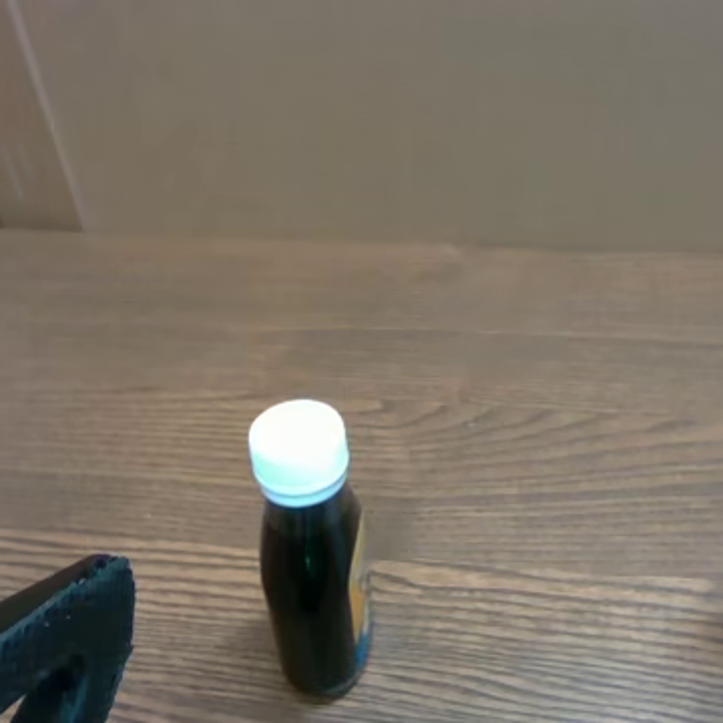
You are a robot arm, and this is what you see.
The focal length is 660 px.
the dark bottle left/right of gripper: left
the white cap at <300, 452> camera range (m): 0.195
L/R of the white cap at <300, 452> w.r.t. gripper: left
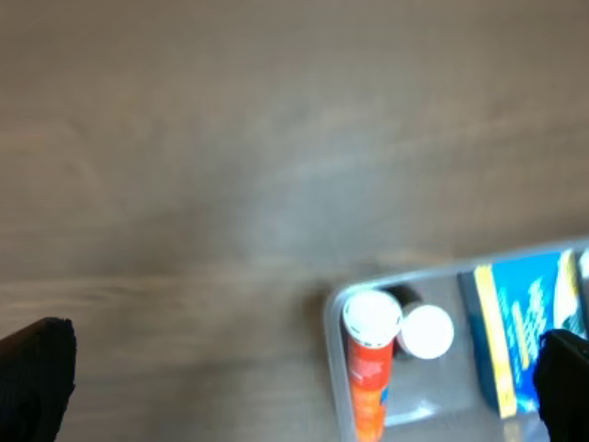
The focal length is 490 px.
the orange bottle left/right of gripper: right
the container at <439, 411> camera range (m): 0.386
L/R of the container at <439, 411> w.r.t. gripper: right
